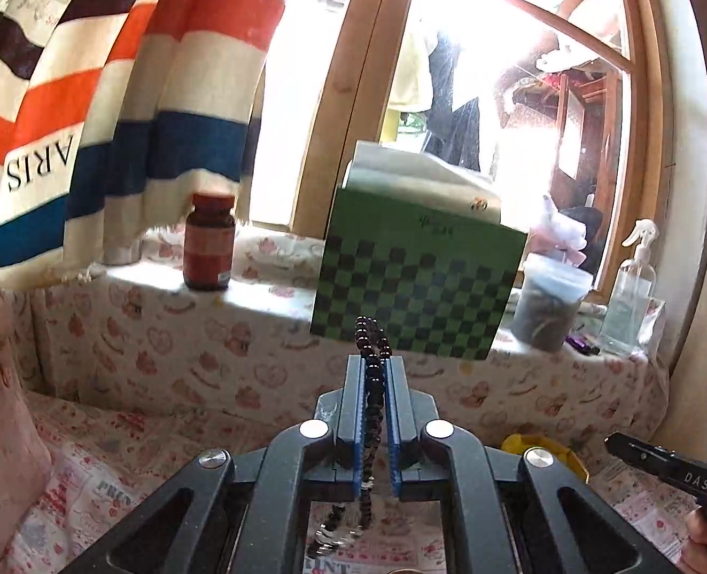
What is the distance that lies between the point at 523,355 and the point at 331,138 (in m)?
0.365

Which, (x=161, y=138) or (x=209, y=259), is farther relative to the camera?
(x=209, y=259)

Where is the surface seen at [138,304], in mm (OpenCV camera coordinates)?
(-233, 19, 300)

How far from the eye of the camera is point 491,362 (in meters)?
0.324

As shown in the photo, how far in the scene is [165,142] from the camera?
229 millimetres

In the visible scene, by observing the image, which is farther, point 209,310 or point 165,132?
point 209,310

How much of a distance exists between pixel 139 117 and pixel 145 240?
22.0 centimetres

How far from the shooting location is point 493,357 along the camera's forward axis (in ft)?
1.059

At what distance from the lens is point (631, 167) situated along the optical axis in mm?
417

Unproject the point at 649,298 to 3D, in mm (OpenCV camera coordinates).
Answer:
(451, 20, 349)

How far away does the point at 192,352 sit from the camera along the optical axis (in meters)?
0.316

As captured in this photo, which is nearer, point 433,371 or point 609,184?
point 433,371

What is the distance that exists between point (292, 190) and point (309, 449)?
1.391ft

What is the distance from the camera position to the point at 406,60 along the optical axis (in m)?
0.568

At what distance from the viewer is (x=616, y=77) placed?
634mm

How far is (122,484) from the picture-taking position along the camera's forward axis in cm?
19.8

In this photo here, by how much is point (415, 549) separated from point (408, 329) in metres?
0.202
